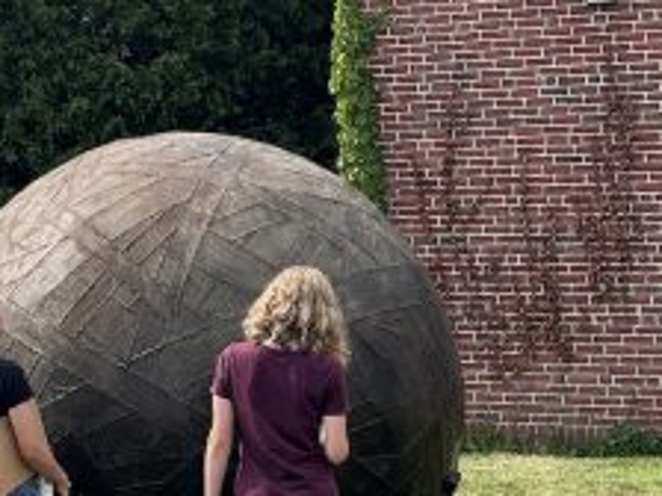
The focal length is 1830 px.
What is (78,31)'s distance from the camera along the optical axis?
15.5 metres

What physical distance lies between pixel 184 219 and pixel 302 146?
9.66 m

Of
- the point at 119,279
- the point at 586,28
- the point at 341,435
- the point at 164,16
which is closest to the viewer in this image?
the point at 341,435

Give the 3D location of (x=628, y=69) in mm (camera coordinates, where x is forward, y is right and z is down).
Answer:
(11109, 1755, -1063)

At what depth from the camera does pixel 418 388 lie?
20.4 ft

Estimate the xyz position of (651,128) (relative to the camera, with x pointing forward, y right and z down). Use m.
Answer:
(11.07, 1.89, -0.71)

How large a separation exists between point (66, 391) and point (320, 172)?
53.4 inches

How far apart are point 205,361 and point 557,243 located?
5698mm

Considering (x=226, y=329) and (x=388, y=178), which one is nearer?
(x=226, y=329)

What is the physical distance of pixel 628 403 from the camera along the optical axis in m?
11.2

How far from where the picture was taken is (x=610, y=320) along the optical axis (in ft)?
36.9

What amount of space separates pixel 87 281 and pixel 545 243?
5674mm

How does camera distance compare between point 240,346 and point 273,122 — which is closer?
point 240,346

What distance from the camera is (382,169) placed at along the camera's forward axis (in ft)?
38.2

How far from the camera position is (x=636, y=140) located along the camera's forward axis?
11.1 meters

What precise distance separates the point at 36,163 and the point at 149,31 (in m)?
1.47

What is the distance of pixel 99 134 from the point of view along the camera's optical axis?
15.4m

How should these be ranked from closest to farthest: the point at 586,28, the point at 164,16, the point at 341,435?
the point at 341,435 → the point at 586,28 → the point at 164,16

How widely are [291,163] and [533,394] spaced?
5.15 m

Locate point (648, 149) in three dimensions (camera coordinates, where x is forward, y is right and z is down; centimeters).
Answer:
(1109, 187, -59)

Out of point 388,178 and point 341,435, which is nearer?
point 341,435

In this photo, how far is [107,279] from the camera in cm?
605

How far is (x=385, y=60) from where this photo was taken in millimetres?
11597
